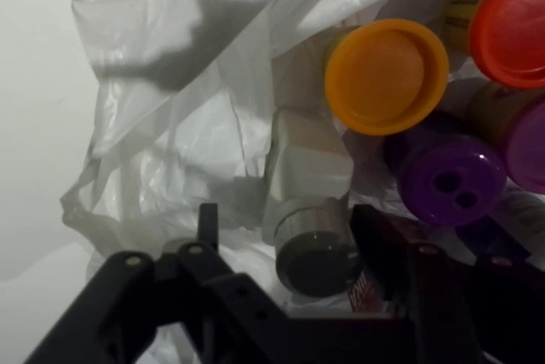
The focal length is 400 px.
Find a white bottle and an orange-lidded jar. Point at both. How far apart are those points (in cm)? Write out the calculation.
White bottle: at (309, 175), depth ≈ 16.4 cm
Orange-lidded jar: at (385, 78), depth ≈ 17.4 cm
Difference in the image plane ≈ 5.6 cm
Depth difference = 17.4 − 16.4 = 1.0 cm
Straight-line distance = √(difference in the image plane² + depth difference²) = √(5.6² + 1.0²) = 5.7 cm
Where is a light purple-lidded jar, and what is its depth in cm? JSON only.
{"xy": [536, 142], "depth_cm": 18.0}
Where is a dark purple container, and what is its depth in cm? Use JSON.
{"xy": [452, 180], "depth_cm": 18.9}
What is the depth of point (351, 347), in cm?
8.6
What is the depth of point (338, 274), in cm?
14.6
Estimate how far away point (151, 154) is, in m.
0.206
